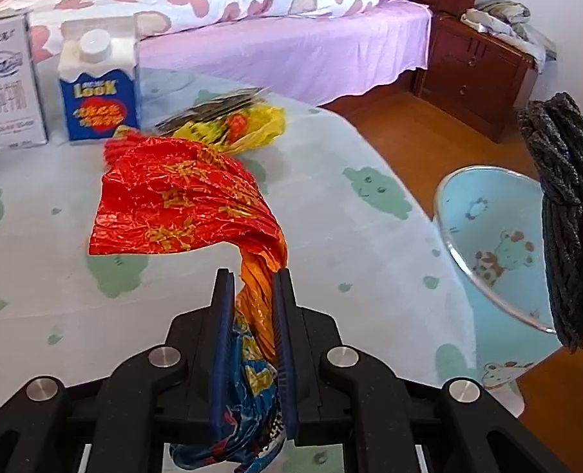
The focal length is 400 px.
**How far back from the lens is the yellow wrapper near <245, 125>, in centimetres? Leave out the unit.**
31.0

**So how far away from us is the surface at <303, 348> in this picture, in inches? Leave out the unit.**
3.3

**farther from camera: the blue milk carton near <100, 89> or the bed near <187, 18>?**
bed

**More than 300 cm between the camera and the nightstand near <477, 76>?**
No

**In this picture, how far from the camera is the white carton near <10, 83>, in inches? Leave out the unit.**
10.4

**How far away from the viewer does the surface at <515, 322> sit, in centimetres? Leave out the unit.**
27.6

